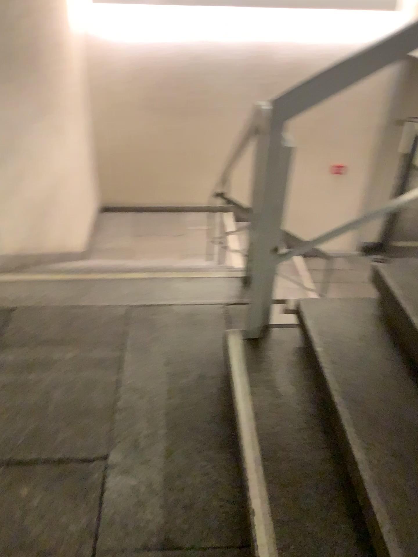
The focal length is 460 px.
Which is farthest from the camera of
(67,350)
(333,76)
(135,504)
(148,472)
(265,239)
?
(67,350)

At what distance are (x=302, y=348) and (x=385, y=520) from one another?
776mm

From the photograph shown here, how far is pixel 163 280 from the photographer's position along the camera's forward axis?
252 cm

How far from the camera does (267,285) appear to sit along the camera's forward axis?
186 cm

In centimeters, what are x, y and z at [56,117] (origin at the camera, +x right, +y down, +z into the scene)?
(-124, -127, 375)

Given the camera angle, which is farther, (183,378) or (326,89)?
(183,378)

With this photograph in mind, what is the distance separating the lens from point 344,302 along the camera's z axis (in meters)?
1.85

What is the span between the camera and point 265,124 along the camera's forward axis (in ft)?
4.69

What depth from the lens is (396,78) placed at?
1347 millimetres

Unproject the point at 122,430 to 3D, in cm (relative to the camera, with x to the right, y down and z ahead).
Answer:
(-32, 59, 170)

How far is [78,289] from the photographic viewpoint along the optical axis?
243cm

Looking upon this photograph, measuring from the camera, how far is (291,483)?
136 cm

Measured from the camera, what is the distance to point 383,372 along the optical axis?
1.55 m

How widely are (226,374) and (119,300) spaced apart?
766 millimetres

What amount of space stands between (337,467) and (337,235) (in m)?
0.79

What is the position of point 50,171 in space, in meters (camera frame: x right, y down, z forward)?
(-1.27, -0.81, 3.69)

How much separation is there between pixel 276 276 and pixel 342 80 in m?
0.76

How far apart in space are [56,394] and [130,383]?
0.29 meters

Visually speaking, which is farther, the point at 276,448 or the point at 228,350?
the point at 228,350

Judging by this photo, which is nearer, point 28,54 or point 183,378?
point 183,378

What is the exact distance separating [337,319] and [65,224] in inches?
113

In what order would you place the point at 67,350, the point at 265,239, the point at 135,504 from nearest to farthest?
the point at 135,504 < the point at 265,239 < the point at 67,350

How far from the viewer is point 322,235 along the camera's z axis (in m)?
1.68
